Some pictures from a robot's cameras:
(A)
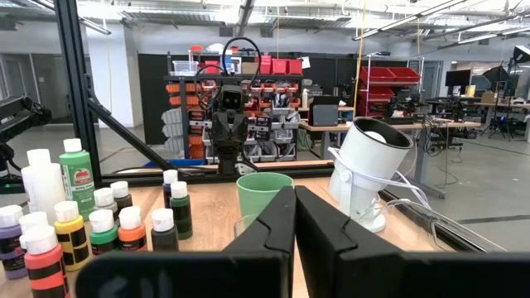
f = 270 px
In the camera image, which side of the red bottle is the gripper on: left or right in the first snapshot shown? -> right
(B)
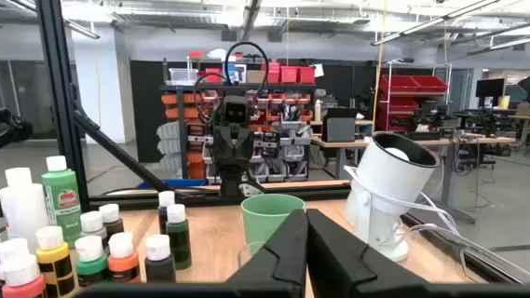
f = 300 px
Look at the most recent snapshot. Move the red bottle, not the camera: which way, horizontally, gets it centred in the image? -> right
